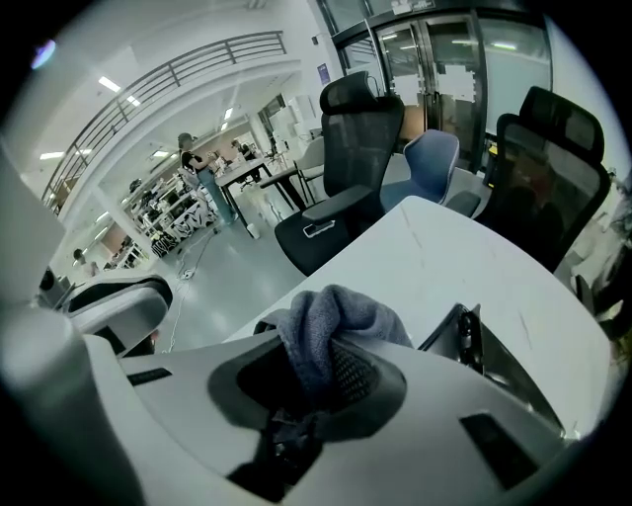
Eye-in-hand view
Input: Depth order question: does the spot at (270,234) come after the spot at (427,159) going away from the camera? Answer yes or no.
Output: yes
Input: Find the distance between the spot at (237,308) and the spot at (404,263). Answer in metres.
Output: 1.38 m
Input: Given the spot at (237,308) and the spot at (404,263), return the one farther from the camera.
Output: the spot at (237,308)
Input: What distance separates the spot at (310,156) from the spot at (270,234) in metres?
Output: 1.00 m
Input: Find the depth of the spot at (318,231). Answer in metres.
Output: 0.81 m
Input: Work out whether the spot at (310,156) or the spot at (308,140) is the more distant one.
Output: the spot at (308,140)
